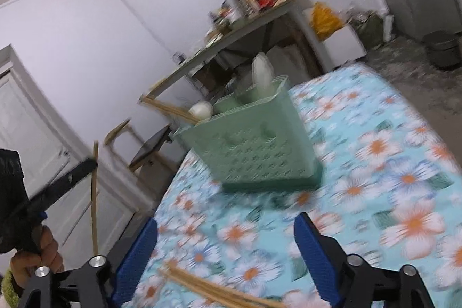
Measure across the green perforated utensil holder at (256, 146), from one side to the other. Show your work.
Actual span ≈ 15.4 cm
Edge pixels: (227, 96), (264, 190)
Span in pixels = √((264 − 227)² + (190 − 96)²) = 101 px
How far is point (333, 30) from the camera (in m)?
1.359
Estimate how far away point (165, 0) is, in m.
1.937
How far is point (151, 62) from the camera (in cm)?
219.9
